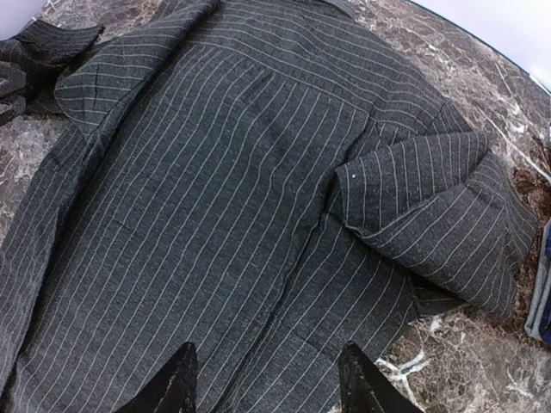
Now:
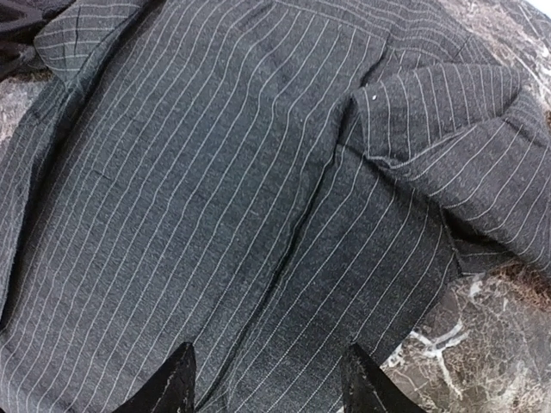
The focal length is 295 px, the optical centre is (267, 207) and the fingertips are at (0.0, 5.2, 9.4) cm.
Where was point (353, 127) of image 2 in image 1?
[336, 195]
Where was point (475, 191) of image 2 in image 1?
[430, 254]
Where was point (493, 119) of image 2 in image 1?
[457, 185]
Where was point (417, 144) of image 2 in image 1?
[387, 214]
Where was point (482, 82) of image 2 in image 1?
[450, 151]
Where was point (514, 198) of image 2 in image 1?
[465, 256]
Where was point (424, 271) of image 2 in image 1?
[387, 314]
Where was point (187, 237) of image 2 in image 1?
[198, 283]
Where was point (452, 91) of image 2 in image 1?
[421, 164]
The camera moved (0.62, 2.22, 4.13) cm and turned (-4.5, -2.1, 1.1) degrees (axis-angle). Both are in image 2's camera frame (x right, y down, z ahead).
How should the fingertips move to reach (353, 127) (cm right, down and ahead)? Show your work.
Same point in image 1: (336, 195)
Lens distortion: too large to triangulate
Depth ≈ 16.2 cm
Right of the camera ≈ 5.0 cm
Down from the camera ≈ -4.6 cm
Offset = (right, down, depth) - fingertips = (5.0, -4.6, 16.2) - (0.0, 5.2, 9.4) = (5.0, -9.8, 6.8) cm
Between the fingers? no
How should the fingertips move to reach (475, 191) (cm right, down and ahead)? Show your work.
Same point in image 1: (430, 254)
Lens distortion: too large to triangulate
Depth ≈ 11.7 cm
Right of the camera ≈ 9.9 cm
Down from the camera ≈ -0.7 cm
Offset = (right, down, depth) - fingertips = (9.9, -0.7, 11.7) - (0.0, 5.2, 9.4) = (9.9, -5.9, 2.3) cm
Between the fingers? no
